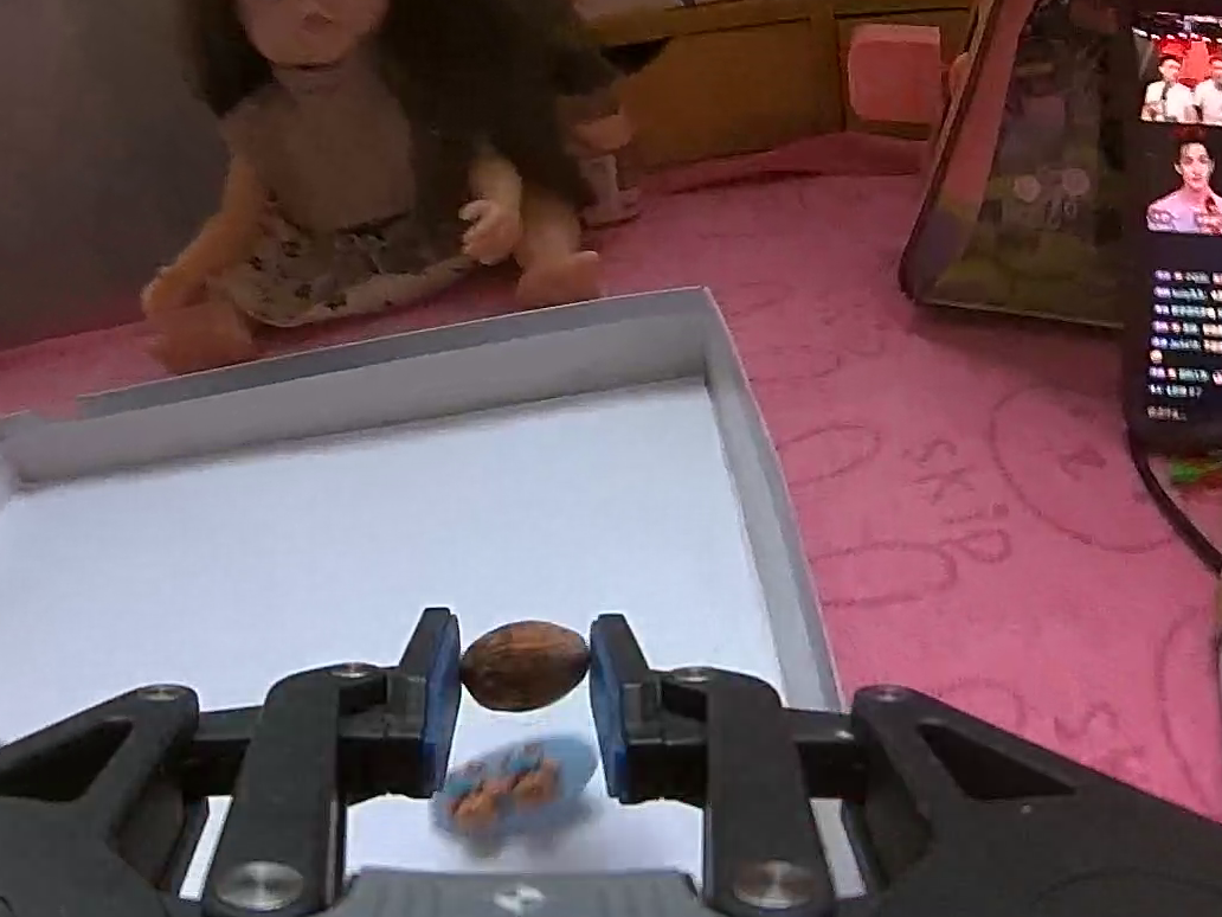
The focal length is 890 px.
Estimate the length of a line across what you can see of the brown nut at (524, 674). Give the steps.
Physical size ≈ 1.5 cm
Opposite edges: (524, 622), (524, 710)
Size in pixels = 710 − 622 = 88 px
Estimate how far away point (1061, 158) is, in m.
0.250
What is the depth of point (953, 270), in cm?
28.9
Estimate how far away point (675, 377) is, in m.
0.304
